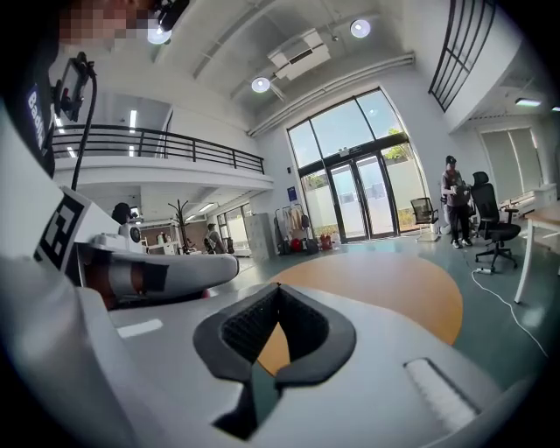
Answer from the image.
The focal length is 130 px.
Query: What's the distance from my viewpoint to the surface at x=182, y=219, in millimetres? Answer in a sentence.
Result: From the viewpoint of this photo, the surface at x=182, y=219 is 1549 mm away.
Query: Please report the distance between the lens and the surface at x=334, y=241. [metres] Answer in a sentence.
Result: Relative to the camera, the surface at x=334, y=241 sits at a depth of 3.443 m.
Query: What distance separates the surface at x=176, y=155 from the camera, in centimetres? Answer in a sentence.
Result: The z-distance from the camera to the surface at x=176, y=155 is 235.5 cm.
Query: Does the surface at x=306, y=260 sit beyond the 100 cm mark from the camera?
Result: yes
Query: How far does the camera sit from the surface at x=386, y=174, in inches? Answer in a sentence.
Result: From where the picture was taken, the surface at x=386, y=174 is about 110.5 in away.
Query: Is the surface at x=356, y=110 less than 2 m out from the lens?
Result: no
